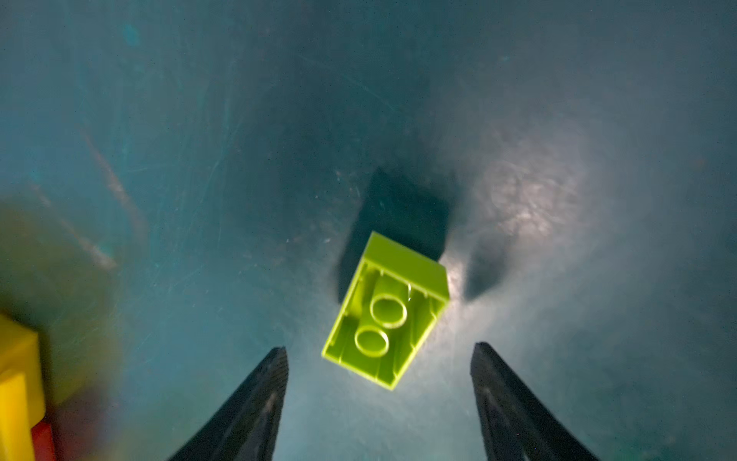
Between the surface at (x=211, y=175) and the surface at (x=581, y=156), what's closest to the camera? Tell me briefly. The surface at (x=581, y=156) is closest.
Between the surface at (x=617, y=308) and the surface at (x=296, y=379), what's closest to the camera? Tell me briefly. The surface at (x=617, y=308) is closest.
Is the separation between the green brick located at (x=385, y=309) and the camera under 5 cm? no
